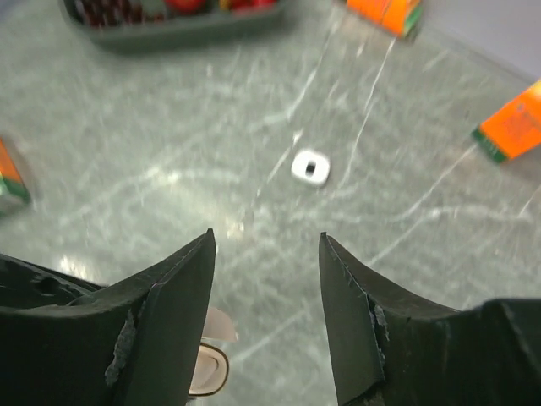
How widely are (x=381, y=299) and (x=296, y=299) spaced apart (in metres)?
0.38

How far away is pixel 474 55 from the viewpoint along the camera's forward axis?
572 millimetres

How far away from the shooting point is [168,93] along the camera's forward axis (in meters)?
0.51

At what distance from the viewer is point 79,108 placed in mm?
497

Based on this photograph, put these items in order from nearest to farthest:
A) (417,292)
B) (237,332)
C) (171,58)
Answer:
(237,332)
(417,292)
(171,58)

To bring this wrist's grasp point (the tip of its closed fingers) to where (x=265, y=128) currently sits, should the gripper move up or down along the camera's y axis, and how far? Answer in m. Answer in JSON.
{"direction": "up", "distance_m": 0.130}

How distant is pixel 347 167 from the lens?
1.633 feet

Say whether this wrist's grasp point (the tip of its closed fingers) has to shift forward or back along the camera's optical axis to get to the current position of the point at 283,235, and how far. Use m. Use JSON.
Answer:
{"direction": "forward", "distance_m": 0.314}

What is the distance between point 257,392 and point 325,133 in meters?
0.37

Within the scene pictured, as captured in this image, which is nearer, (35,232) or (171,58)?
(35,232)

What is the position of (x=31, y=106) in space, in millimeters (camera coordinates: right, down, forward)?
(-368, -142, 493)

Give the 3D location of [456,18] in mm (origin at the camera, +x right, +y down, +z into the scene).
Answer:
(306, -311, 558)

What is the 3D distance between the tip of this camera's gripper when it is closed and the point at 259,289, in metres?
0.31

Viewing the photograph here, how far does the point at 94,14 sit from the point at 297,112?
0.33m

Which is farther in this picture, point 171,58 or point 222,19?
point 171,58

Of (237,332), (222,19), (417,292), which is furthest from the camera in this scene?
(222,19)

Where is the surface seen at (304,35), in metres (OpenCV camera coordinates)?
(0.047, -0.279, 0.558)

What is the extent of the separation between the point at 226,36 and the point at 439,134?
1.229 feet

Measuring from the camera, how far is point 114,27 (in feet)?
1.60

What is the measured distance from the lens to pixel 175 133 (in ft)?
1.62

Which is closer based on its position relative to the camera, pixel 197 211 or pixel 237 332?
pixel 237 332

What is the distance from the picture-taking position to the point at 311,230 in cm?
46.8

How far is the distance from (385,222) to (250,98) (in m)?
0.28

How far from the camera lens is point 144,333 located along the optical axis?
73 millimetres

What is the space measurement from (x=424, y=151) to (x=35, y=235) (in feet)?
1.88

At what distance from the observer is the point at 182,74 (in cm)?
52.3

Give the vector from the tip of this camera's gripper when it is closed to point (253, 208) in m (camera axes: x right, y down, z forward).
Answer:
(-0.028, -0.008, 0.322)
